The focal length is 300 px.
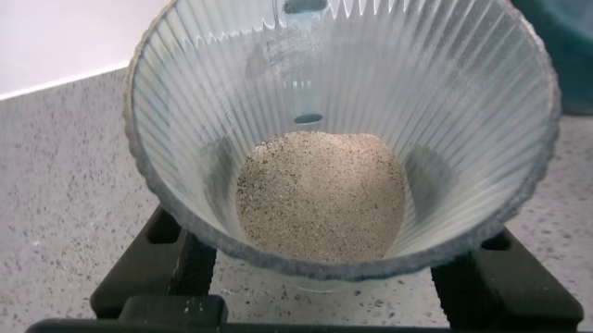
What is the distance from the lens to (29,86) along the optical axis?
1.106 feet

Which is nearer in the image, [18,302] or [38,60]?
[18,302]

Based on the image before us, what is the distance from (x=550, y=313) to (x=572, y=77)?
7.35 inches

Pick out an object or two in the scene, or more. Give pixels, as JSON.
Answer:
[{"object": "cup", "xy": [371, 74]}]

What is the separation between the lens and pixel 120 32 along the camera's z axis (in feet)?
0.99

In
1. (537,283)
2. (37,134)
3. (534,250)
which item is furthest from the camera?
(37,134)

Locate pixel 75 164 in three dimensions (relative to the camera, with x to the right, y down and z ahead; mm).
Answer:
(-204, -1, 281)

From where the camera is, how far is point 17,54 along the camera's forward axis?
0.30 meters

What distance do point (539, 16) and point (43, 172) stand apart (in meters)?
0.41

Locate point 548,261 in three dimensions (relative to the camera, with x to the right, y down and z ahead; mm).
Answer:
(156, 58, 180)

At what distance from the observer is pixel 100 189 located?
26.3cm

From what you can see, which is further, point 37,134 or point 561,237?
point 37,134

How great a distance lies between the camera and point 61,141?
297 mm

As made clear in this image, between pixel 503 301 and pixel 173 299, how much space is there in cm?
7.0

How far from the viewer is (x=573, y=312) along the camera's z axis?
0.201 ft

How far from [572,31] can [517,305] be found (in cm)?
16.9

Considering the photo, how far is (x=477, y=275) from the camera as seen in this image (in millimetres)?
73

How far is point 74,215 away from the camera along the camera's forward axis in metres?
0.26
